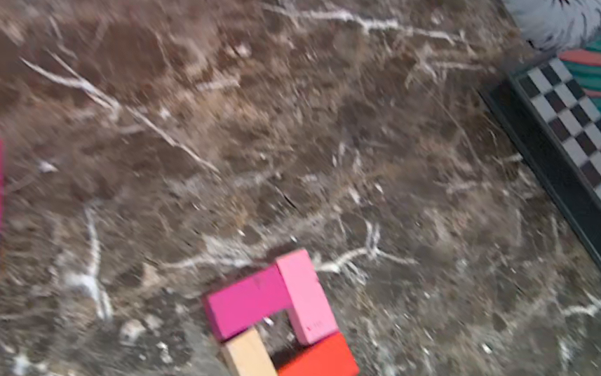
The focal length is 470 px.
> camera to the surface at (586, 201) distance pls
The surface at (586, 201) sits 56cm from the camera.
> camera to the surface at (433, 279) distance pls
The surface at (433, 279) sits 45cm from the camera.
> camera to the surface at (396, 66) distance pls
The surface at (396, 66) sits 54cm from the camera.
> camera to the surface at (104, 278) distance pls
The surface at (104, 278) sits 31cm from the camera.
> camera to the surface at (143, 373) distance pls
The surface at (143, 373) sits 30cm from the camera.
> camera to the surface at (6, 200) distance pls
The surface at (6, 200) sits 29cm from the camera.
